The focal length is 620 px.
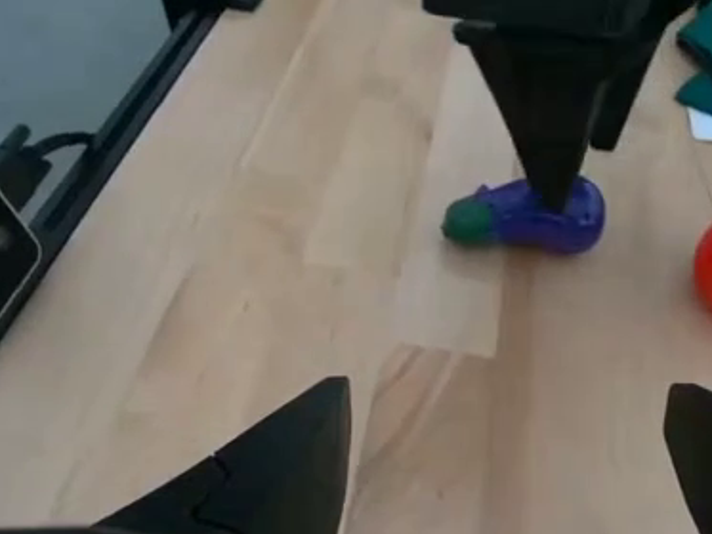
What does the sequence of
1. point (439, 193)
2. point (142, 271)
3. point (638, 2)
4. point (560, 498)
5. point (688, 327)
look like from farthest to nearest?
point (439, 193) > point (142, 271) > point (688, 327) > point (560, 498) > point (638, 2)

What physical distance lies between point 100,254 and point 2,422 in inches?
3.22

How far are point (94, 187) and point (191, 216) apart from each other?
51mm

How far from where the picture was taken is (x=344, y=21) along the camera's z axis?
0.420 m

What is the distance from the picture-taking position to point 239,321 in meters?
0.268

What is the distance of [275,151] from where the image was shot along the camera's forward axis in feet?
1.107

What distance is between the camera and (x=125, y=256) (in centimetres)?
29.2

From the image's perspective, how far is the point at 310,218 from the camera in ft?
1.004

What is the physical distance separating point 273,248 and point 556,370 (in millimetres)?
137

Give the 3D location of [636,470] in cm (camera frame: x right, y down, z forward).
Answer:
(10.5, 7.7, 21.9)

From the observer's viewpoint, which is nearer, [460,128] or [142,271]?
[142,271]

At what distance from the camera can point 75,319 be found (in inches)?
10.67

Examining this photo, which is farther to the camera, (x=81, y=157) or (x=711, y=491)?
(x=81, y=157)

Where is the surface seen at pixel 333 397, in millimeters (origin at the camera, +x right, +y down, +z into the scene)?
(-3, 21, 98)

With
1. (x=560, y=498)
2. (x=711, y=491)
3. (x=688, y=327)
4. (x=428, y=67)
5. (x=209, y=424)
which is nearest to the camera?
(x=711, y=491)

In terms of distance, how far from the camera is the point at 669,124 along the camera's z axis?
13.91 inches

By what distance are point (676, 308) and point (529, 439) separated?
0.100 metres

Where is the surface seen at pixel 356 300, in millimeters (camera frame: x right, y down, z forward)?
(1, 15, 274)

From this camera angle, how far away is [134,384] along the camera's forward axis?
0.821ft

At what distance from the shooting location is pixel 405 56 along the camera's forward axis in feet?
1.296

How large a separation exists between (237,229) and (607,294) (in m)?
0.174

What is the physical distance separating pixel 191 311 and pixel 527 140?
153 millimetres
